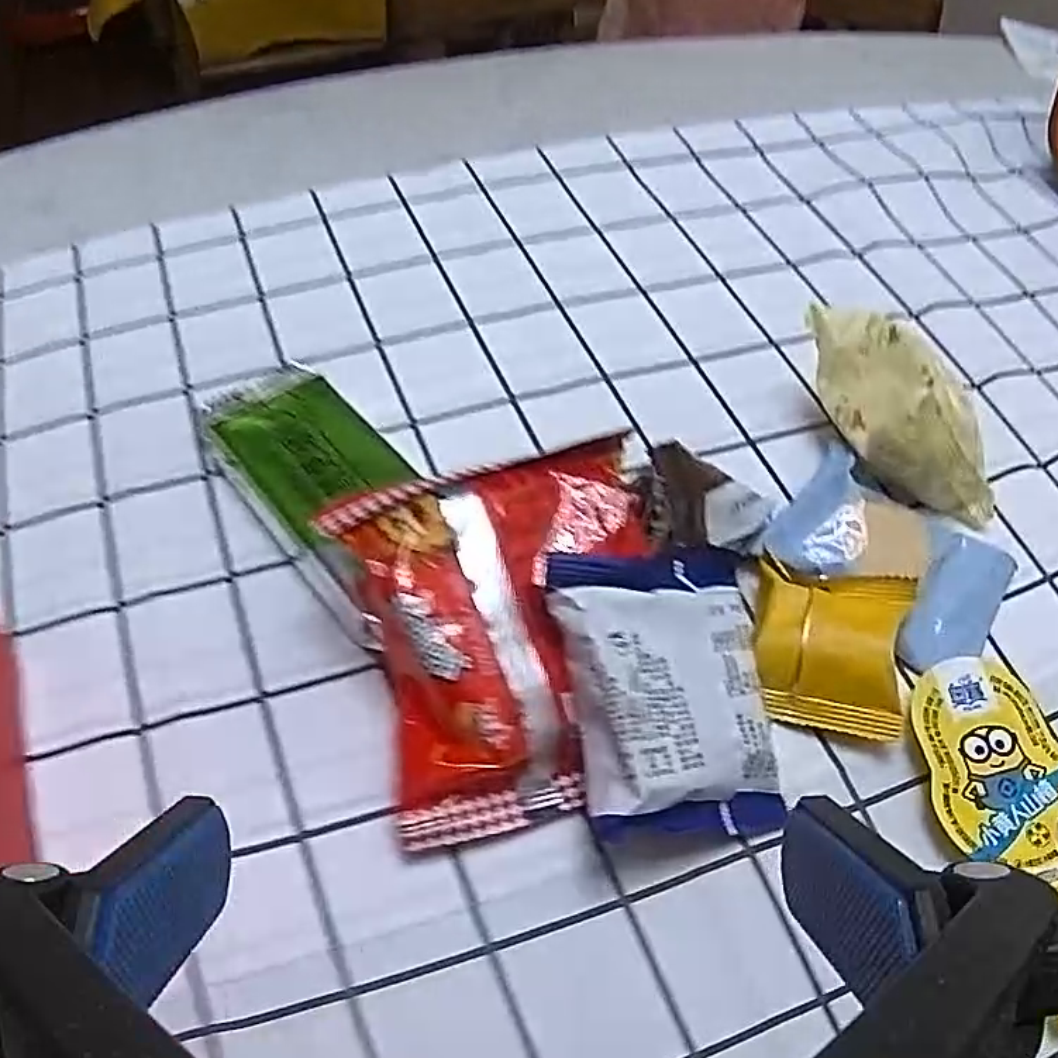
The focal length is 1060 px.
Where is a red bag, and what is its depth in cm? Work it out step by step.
Position in the image: (451, 554)
Opposite edges: (468, 476), (546, 816)
Span in pixels = √((546 − 468)² + (816 − 476)²) = 349 px
Real span ≈ 9.7 cm
Distance from the camera = focal length × real span ÷ span in pixels = 1060 × 9.7 ÷ 349 = 29.5 cm
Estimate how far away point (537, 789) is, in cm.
28.3
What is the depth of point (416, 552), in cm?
28.5
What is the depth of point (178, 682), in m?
0.311
